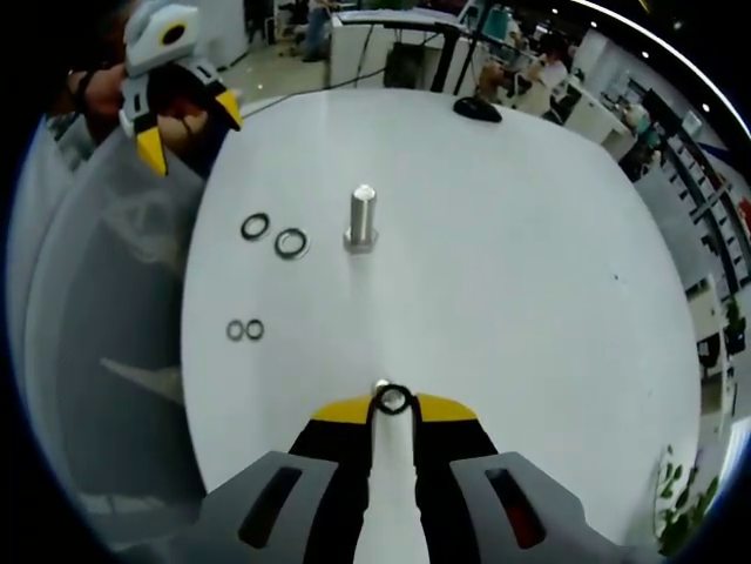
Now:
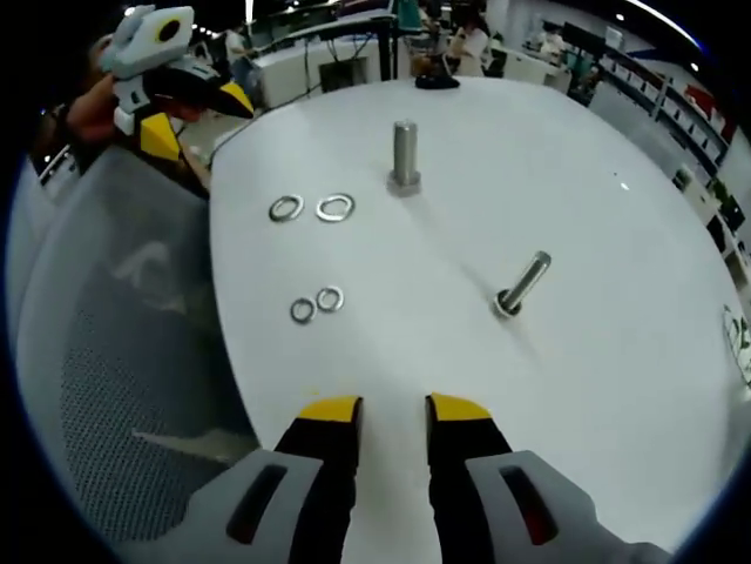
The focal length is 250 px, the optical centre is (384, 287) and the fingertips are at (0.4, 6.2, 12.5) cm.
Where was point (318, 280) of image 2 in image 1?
[252, 310]
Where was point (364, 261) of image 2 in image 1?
[291, 307]
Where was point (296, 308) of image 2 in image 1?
[232, 327]
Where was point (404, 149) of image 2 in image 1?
[360, 215]
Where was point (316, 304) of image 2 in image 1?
[246, 329]
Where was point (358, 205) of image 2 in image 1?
[311, 248]
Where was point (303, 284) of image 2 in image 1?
[241, 309]
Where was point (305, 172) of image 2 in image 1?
[288, 190]
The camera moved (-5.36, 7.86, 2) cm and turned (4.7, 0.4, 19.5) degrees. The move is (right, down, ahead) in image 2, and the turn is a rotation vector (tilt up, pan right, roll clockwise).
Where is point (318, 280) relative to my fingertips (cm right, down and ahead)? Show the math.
Same point in image 1: (252, 310)
Lens distortion: too large to triangulate
Depth: about 17.4 cm
Right of the camera = (x - centre x) * depth / focal length = (318 - 384) * 17.4 / 250 = -4.6 cm
Down from the camera = (y - centre y) * depth / focal length = (280 - 287) * 17.4 / 250 = -0.5 cm
From the fingertips = (right, down, depth) - fingertips = (-4.6, -0.5, 17.4) - (0.4, 6.2, 12.5) = (-5.0, -6.7, 4.9) cm
Is that point where the fingertips would close? no
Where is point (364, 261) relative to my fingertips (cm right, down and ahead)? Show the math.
Same point in image 1: (291, 307)
Lens distortion: small
Without the rotation = (291, 307) rotated by (-4.7, -0.4, -19.5) degrees = (303, 358)
Shift in y = 358 - 261 = 97 px
Pixels from centre = 358 - 287 = 71 px
Depth = (focal length * move down - pixels from centre * move ahead) / shift = (250 * 7.86 - 71 * 2) / 97 = (1965 - 142) / 97 = 1823 / 97 = 18.8 cm
Right of the camera = (x - centre x) * depth / focal length = (364 - 384) * 18.8 / 250 = -1.5 cm
Down from the camera = (y - centre y) * depth / focal length = (261 - 287) * 18.8 / 250 = -2.0 cm
From the fingertips = (right, down, depth) - fingertips = (-1.5, -2.0, 18.8) - (0.4, 6.2, 12.5) = (-1.9, -8.2, 6.3) cm
Is that point where the fingertips would close? no
